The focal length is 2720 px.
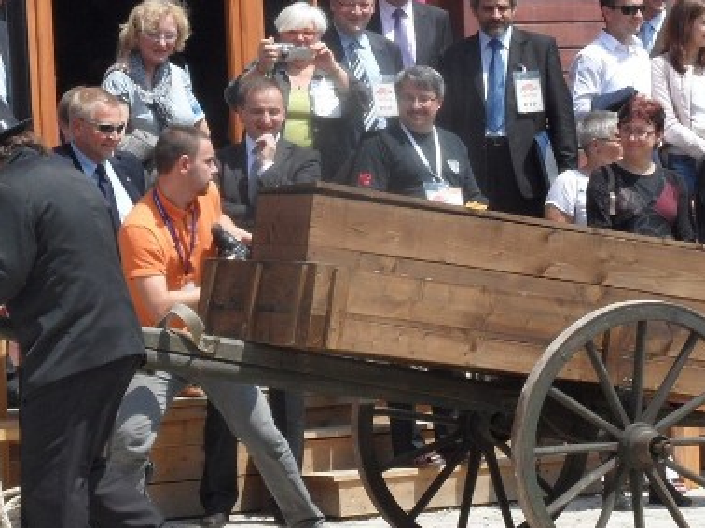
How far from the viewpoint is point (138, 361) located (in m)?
8.75

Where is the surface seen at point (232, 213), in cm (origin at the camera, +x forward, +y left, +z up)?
(1121, 50, 21)

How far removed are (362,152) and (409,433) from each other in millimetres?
1201

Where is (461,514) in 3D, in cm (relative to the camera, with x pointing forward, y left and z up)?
(1013, -41, -93)

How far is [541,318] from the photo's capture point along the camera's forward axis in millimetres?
9104

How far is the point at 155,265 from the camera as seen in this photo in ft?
32.1

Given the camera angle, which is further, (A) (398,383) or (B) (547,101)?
(B) (547,101)

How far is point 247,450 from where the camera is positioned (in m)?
10.7

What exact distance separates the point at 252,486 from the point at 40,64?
3489 millimetres

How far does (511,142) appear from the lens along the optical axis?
12340 mm

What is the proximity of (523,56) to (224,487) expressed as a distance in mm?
2524

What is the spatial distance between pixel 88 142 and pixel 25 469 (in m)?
1.93

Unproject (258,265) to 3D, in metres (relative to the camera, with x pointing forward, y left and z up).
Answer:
(9.00, 0.31, -0.01)

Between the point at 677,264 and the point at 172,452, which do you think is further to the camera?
the point at 172,452

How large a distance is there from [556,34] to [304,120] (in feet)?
13.6

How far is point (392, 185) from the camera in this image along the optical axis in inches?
441

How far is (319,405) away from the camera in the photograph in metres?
12.0

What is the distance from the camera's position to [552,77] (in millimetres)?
12413

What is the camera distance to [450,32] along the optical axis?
12704 mm

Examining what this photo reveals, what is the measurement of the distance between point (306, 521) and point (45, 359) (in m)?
1.91

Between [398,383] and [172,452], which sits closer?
[398,383]
